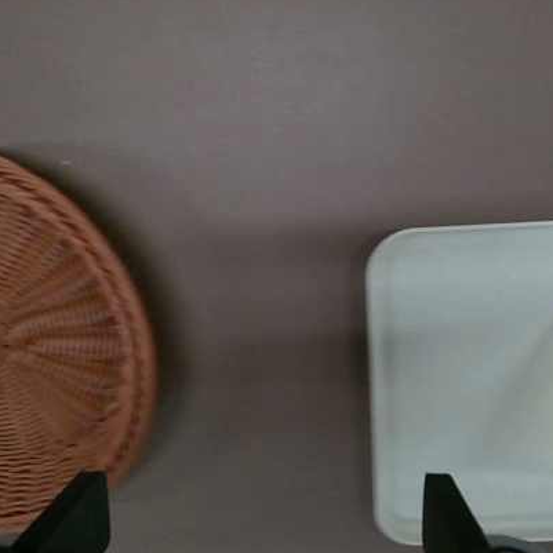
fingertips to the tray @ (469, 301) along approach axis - 23.8 centimeters.
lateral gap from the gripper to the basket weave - Left 21.8 centimeters.
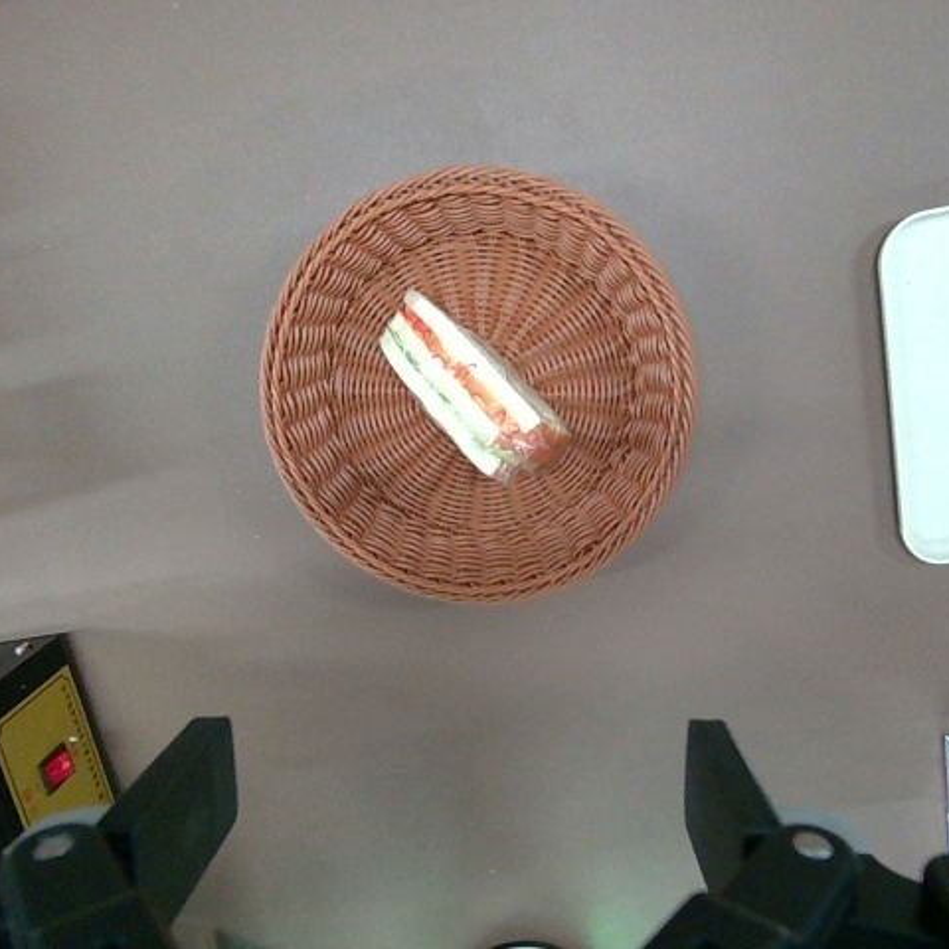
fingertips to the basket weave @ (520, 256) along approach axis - 39.8 centimeters.
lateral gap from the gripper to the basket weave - Right 1.3 centimeters.
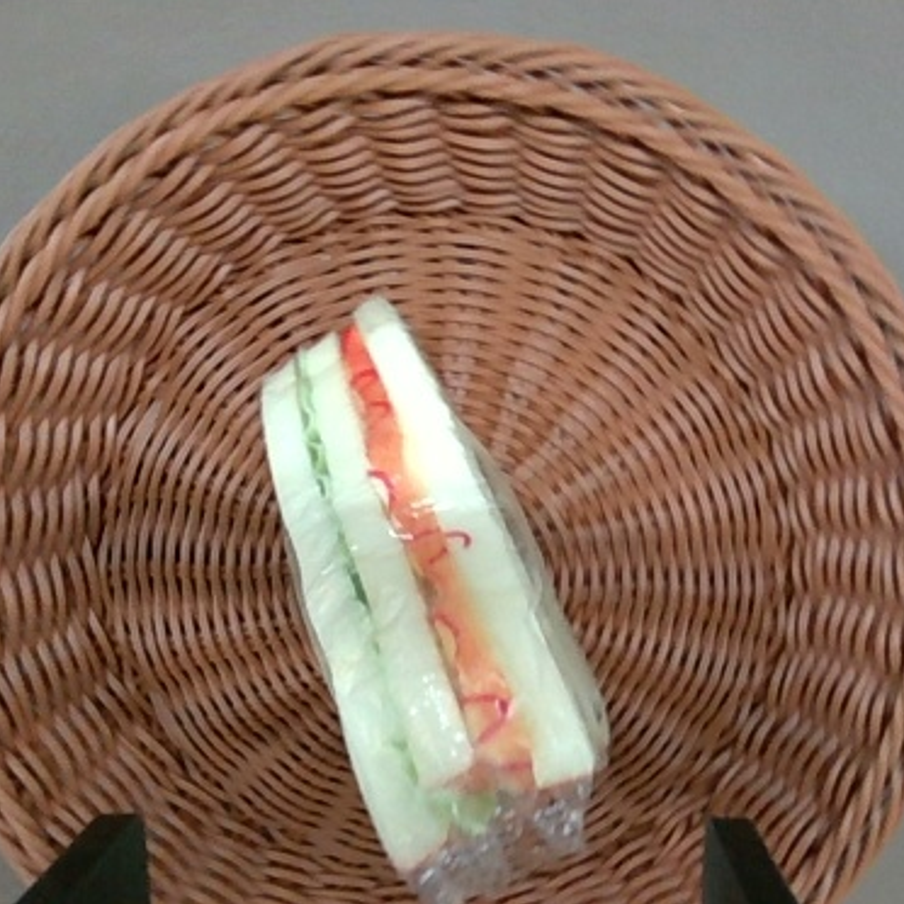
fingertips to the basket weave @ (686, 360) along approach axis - 14.1 centimeters.
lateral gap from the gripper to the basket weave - Right 6.9 centimeters.
